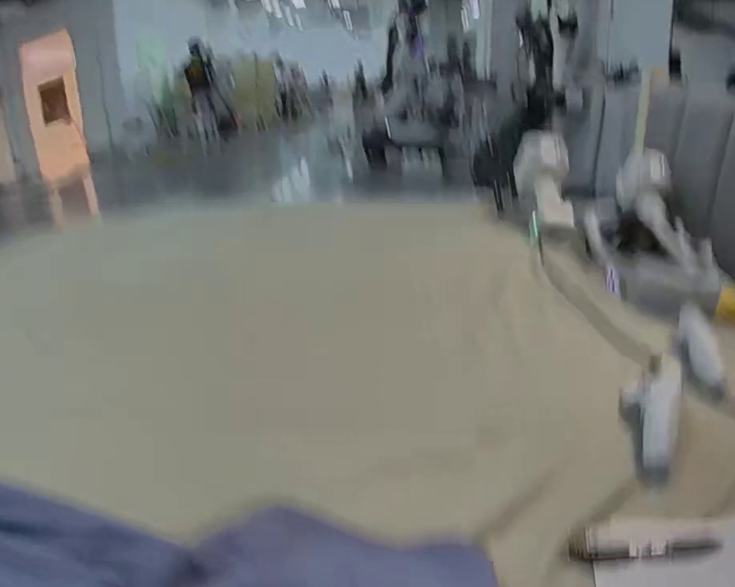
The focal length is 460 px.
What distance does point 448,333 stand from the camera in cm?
52.2

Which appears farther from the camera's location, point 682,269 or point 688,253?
point 688,253

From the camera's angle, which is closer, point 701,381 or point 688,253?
point 701,381

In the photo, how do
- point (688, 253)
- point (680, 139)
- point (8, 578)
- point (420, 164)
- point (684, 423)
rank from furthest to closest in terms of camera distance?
point (420, 164), point (680, 139), point (688, 253), point (684, 423), point (8, 578)

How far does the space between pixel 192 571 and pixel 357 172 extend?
4008 millimetres

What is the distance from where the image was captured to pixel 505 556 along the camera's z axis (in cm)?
26.2

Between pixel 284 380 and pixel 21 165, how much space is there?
8.077 metres

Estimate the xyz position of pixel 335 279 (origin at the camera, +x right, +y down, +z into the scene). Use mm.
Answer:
(-45, -21, 661)

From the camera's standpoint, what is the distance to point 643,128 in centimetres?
99.1

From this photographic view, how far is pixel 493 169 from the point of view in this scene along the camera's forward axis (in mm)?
2564

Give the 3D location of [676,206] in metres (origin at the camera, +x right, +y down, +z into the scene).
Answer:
(0.663, -0.227, 0.852)

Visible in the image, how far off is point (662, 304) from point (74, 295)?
0.901m

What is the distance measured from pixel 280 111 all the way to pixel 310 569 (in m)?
7.138

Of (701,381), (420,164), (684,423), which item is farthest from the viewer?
(420,164)

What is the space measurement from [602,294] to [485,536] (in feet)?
1.590

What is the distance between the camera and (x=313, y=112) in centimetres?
664.1

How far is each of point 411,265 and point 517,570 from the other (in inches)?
20.15

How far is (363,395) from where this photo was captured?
42.0cm

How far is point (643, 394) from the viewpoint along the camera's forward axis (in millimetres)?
387

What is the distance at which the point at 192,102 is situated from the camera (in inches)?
243.28

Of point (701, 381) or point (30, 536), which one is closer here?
point (30, 536)

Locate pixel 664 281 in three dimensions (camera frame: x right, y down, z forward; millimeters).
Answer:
(418, -40, 566)

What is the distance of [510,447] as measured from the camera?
359mm
